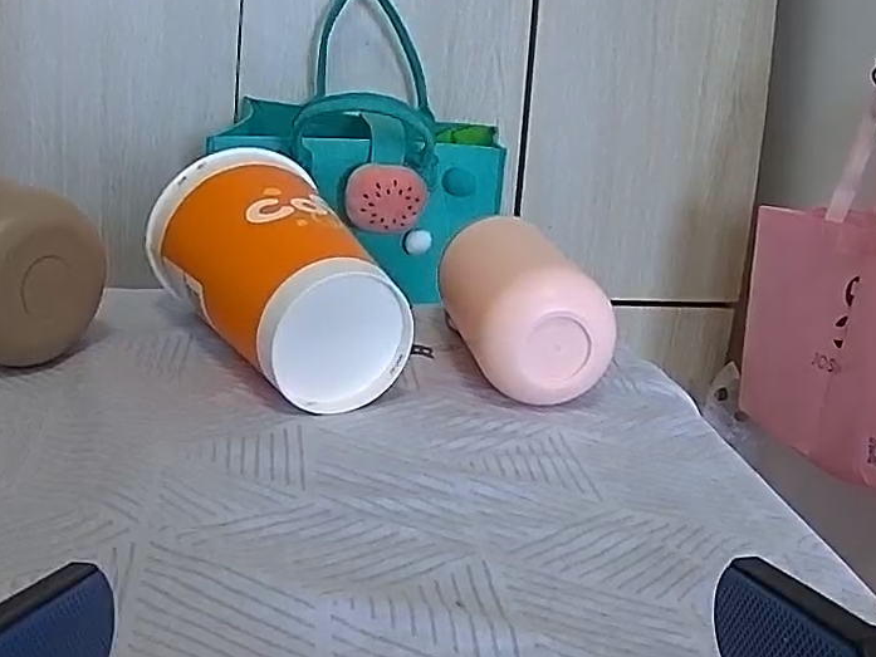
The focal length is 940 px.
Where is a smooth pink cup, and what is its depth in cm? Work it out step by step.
Location: (527, 313)
Edges: (474, 360), (572, 262)
Span in pixels = √((572 − 474)² + (360 − 262)²) = 139 px
Physical span ≈ 5.6 cm
Distance from the camera = focal length × physical span ÷ span in pixels = 940 × 5.6 ÷ 139 = 37.9 cm
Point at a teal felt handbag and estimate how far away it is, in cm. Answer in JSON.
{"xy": [370, 137], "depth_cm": 92.5}
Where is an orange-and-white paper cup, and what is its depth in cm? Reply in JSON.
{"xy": [275, 288], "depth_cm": 34.0}
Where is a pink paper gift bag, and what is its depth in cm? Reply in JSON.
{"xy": [854, 338], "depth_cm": 88.2}
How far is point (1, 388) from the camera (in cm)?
34.1
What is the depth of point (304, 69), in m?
1.048
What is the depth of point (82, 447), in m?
0.303
